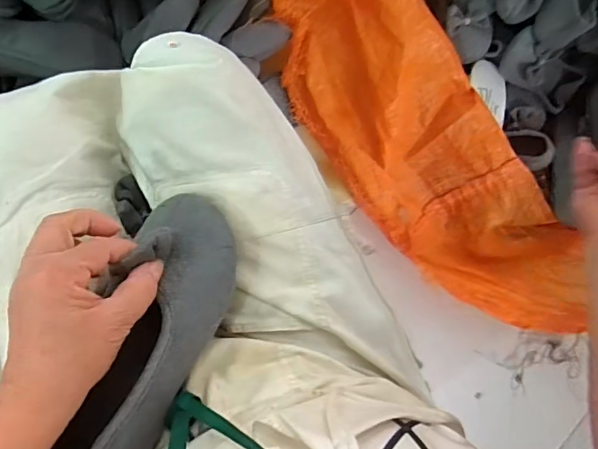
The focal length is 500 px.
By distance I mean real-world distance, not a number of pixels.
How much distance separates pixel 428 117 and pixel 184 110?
556 millimetres

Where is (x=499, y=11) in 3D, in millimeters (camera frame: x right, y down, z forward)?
(334, -358, 831)

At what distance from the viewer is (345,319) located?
42.4 centimetres

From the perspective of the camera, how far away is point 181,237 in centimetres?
37.3

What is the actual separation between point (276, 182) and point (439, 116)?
1.698 feet

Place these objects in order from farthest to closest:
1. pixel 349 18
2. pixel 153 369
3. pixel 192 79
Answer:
pixel 349 18, pixel 192 79, pixel 153 369

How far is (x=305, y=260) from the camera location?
41.5 centimetres

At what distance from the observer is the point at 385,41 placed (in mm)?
763

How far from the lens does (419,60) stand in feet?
2.55

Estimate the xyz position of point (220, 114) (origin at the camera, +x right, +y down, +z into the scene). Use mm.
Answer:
(-63, -89, 390)

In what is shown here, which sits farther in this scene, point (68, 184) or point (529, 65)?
point (529, 65)

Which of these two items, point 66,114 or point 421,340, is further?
point 421,340

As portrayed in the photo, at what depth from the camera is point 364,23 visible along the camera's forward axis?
2.531 feet

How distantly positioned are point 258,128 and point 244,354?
7.06 inches

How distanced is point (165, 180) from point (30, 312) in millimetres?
157

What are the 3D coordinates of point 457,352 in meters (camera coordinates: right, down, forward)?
(0.307, 0.247, 1.030)

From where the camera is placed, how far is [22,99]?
1.270 ft

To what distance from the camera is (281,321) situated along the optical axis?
1.370 feet

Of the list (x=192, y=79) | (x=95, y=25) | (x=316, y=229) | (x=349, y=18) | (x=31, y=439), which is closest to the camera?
(x=31, y=439)

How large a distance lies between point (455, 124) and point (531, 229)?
11.00 inches

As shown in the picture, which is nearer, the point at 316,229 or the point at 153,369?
the point at 153,369

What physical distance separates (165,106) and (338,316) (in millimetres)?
219

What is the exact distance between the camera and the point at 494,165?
0.84m
